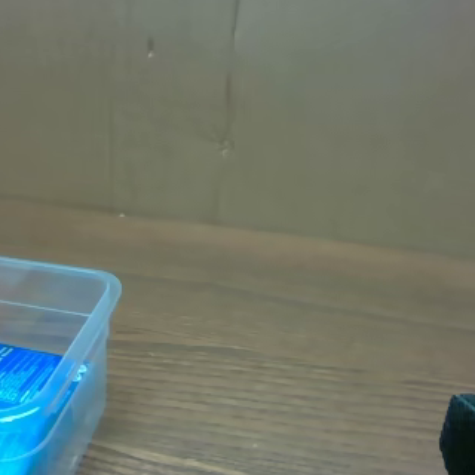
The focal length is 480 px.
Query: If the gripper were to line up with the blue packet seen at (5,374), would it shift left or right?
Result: Left, that's it.
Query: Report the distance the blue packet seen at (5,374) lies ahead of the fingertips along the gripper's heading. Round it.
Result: 18 cm more.
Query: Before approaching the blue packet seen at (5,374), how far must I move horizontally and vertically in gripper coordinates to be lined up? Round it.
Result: Move the gripper 13 cm left and 13 cm down.
